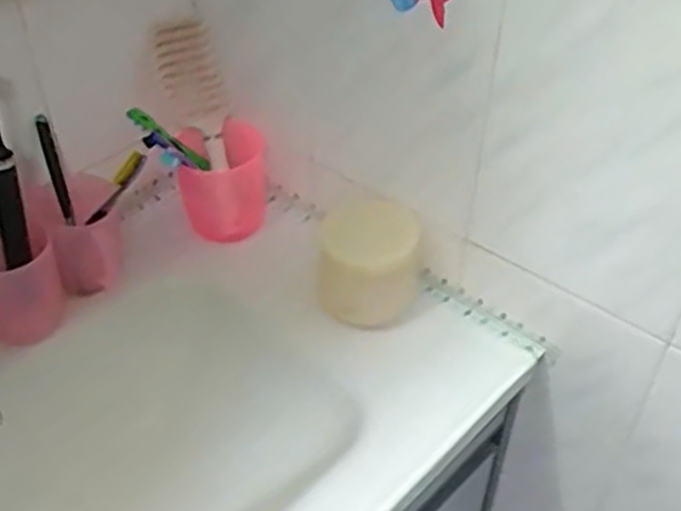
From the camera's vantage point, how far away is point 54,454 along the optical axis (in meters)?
0.79

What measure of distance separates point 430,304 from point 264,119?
0.925 feet

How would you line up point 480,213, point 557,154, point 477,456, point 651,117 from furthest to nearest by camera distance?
point 477,456 > point 480,213 > point 557,154 > point 651,117

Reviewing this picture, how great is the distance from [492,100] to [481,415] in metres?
0.27

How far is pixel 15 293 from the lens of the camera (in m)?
0.77

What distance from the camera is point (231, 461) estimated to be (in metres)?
0.80

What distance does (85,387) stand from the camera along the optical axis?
0.80 metres

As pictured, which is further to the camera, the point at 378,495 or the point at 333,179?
the point at 333,179

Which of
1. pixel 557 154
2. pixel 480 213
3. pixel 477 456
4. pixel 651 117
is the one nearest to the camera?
pixel 651 117

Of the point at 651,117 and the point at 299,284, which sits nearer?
the point at 651,117

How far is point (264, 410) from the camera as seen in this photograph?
0.82m

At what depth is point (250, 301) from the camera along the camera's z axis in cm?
87.5

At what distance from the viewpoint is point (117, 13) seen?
80.1cm

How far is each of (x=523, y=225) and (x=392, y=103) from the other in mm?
171

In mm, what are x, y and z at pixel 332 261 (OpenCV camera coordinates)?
(-9, 6, 768)

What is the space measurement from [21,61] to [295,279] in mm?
358

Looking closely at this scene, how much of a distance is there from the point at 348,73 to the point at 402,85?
62 mm

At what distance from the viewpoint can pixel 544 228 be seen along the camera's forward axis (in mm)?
693

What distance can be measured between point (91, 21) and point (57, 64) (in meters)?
0.06

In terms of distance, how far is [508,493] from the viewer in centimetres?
99.0

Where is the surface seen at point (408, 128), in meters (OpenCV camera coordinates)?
(0.065, -0.122, 0.771)

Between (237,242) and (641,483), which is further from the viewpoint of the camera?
(237,242)

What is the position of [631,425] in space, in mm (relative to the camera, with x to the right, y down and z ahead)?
(263, 154, 739)
